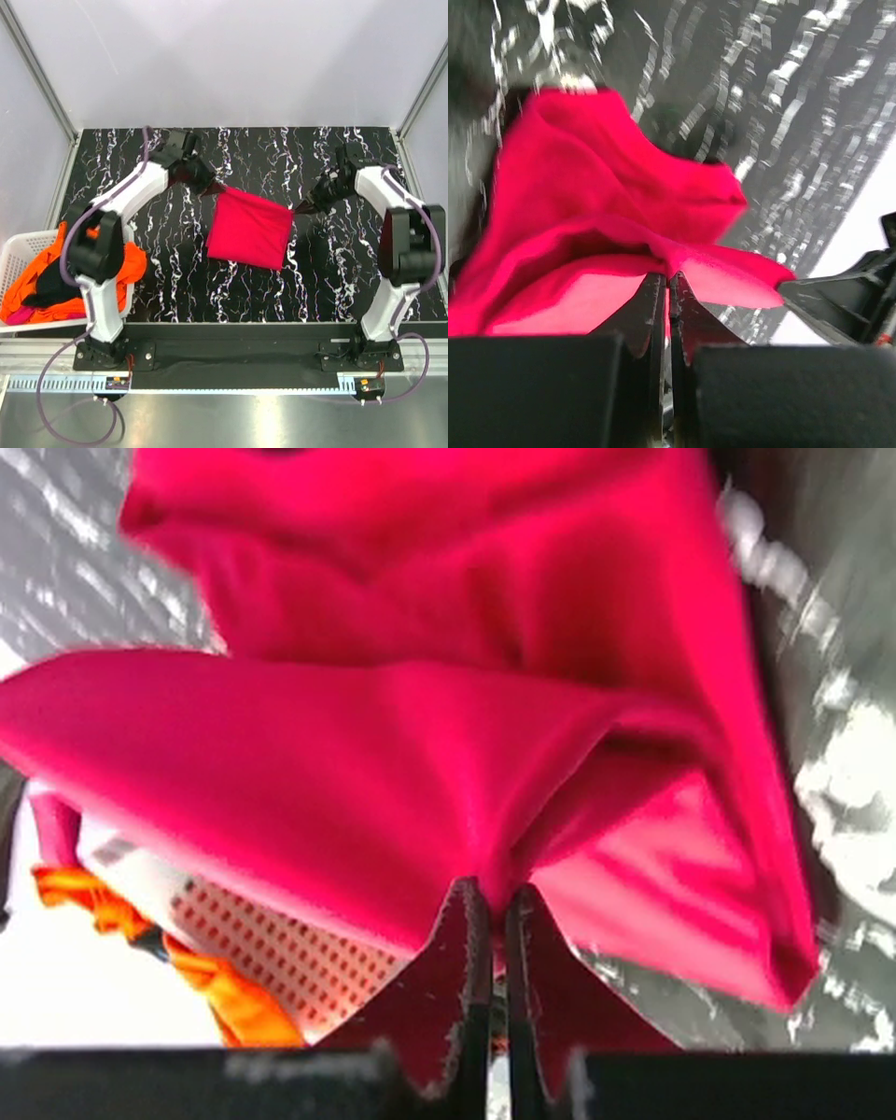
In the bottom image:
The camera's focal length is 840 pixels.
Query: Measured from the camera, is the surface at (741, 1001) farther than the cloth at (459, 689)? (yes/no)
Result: yes
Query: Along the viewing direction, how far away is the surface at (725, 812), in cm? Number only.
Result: 21.0
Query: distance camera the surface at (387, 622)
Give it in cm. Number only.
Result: 24.6
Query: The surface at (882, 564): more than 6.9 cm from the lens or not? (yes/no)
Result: yes
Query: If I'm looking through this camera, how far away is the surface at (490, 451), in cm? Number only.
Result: 18.1
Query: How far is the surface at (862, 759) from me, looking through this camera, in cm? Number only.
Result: 18.8
